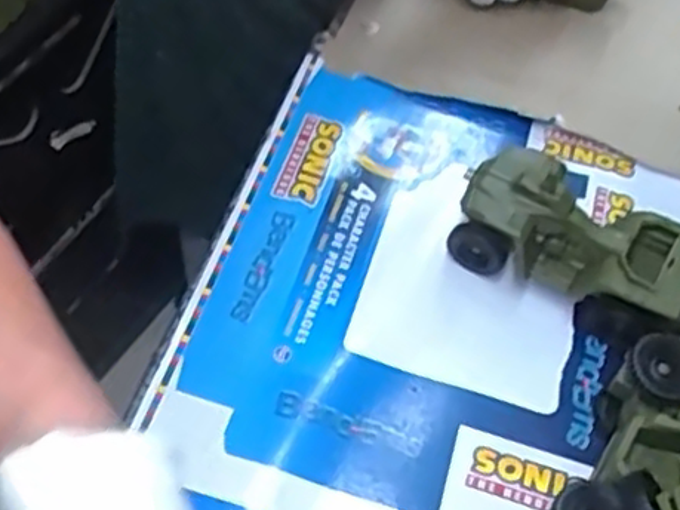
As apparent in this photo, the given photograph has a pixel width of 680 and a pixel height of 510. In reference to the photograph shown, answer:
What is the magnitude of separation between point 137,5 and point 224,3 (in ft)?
0.33

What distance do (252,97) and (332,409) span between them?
1.354 feet

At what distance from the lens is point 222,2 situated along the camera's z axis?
811mm

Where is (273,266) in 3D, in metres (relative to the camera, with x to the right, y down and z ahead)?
(-0.049, 0.008, 0.648)

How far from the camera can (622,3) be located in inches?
32.88

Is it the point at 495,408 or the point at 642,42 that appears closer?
the point at 495,408

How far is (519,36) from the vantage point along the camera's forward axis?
0.82 metres

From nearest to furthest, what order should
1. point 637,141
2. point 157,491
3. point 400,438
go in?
point 157,491
point 400,438
point 637,141

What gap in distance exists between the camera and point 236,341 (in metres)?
0.62

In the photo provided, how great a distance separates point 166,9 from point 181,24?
0.02m

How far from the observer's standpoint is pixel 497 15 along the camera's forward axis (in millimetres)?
819

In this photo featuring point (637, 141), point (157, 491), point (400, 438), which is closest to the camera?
point (157, 491)

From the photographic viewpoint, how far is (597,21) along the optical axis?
0.83m

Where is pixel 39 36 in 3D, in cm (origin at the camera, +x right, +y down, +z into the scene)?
(-28.8, -20.9, 84.1)

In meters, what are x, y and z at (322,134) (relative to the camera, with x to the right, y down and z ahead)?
(-0.014, -0.098, 0.714)

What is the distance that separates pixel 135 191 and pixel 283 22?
30.8cm

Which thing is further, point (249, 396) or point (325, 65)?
point (325, 65)

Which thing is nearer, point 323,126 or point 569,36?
point 323,126

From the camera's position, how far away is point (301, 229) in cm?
66.9

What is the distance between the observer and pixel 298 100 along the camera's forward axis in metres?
0.73

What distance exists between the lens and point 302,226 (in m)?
0.67

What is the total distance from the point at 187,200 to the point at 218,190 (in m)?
0.04

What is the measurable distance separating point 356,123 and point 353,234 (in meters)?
0.11
